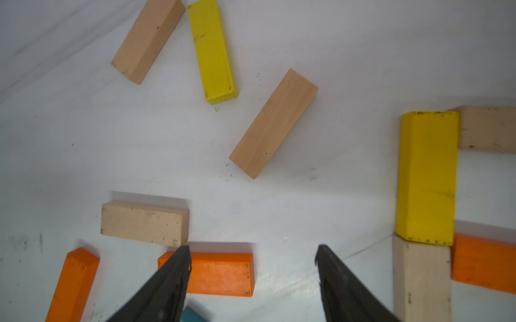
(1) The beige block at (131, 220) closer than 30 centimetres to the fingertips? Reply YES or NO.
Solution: YES
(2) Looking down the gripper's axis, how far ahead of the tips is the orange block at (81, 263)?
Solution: That'd be 51 millimetres.
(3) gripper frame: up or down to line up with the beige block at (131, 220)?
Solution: For pointing at the beige block at (131, 220), the required vertical shift in the gripper frame is down.
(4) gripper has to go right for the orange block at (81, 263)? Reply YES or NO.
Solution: NO
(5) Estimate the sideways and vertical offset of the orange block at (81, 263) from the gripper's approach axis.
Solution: It's 170 millimetres left and 83 millimetres down in the gripper's frame.
